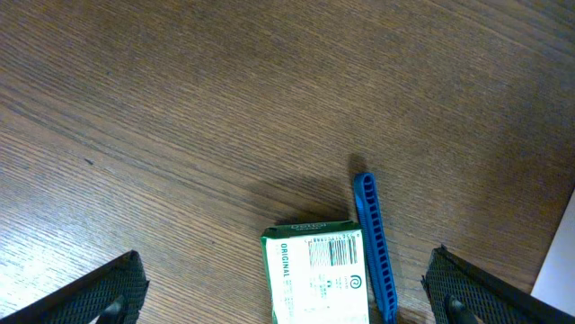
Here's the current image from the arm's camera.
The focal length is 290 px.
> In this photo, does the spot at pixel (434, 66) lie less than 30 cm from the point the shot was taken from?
yes
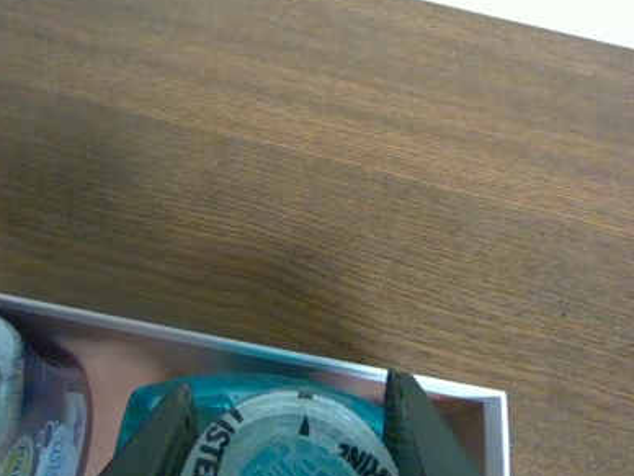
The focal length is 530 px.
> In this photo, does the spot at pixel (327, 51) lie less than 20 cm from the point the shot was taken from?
no
